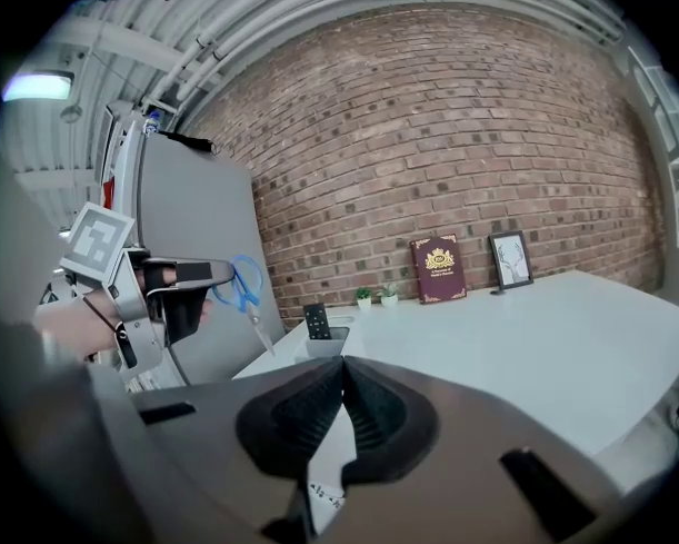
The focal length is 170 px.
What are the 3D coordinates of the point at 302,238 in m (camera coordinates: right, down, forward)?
(-0.170, -0.155, 0.764)

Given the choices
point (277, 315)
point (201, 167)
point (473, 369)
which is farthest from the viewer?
point (277, 315)

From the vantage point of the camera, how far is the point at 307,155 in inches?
26.92

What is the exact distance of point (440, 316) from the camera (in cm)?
44.4

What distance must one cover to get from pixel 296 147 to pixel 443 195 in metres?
0.695

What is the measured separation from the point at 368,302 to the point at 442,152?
655 millimetres

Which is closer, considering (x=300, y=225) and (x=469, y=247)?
(x=469, y=247)

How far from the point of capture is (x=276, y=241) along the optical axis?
81.8 centimetres

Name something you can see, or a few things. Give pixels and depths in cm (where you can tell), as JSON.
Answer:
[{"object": "container", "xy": [329, 344], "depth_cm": 29.5}, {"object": "scissors", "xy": [247, 288]}]

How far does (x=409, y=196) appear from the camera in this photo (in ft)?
1.912

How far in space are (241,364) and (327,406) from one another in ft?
2.111

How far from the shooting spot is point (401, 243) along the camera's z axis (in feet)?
2.048

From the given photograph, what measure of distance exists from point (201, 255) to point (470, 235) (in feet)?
3.169

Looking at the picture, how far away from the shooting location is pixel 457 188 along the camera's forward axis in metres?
0.516

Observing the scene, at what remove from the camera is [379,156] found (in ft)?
1.931

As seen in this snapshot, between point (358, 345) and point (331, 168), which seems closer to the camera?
point (358, 345)

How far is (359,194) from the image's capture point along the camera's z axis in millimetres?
644

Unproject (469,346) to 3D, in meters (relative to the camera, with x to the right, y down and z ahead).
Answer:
(0.280, 0.161, 0.289)
